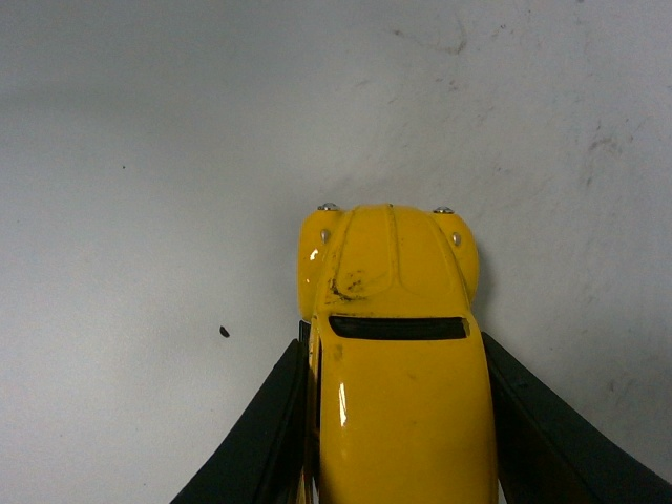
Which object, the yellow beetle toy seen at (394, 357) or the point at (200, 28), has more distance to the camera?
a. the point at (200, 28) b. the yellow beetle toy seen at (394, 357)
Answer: a.
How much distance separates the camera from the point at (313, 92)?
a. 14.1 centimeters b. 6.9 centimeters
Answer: a.
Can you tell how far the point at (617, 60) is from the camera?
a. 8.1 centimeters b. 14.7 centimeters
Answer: b.
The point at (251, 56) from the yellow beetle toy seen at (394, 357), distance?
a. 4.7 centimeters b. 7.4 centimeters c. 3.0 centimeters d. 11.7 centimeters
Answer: d.
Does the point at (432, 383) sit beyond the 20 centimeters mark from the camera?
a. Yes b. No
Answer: b.
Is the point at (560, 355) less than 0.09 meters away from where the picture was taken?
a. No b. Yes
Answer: a.
